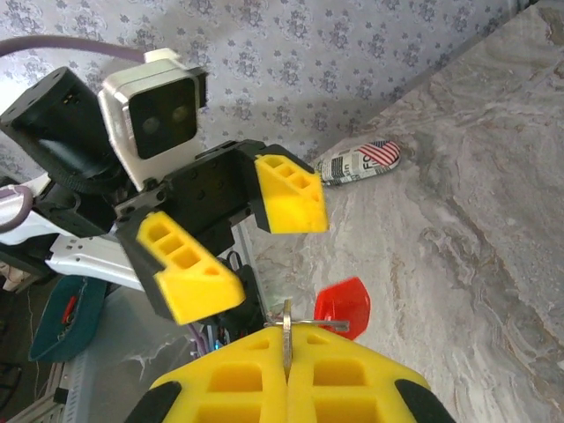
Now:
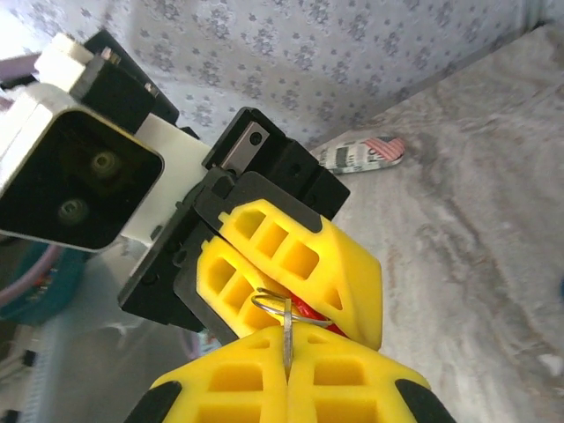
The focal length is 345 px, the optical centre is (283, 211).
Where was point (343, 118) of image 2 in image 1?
[339, 126]
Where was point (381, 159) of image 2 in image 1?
[376, 165]
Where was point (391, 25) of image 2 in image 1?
[373, 28]
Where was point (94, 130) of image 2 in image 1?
moved
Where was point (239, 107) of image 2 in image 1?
[232, 130]
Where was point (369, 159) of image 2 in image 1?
[365, 167]
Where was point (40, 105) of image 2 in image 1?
moved
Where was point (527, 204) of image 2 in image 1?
[532, 196]
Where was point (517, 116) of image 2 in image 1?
[515, 103]
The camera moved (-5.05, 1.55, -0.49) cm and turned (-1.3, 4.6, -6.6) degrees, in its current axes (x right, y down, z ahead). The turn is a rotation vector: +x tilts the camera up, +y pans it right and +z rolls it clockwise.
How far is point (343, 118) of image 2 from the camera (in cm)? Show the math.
Match in image 1: (339, 126)
Lens distortion: small
With the camera's turn undone = (339, 126) rotated by (1.3, -4.6, 6.6) degrees = (321, 124)
Disparity in x = 321 - 343 = -22 px
Pixels from centre = 321 - 283 = 38 px
Depth = (focal length * move right - pixels from centre * move ahead) / disparity = (345 * (-5.05) - 38 * (-0.49)) / (-22) = (-1742.25 - (-18.62)) / (-22) = -1723.63 / (-22) = 78.3 cm
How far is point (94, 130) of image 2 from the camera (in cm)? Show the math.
Match in image 1: it moved, so can't triangulate
Depth by eye ~ 10.5 cm
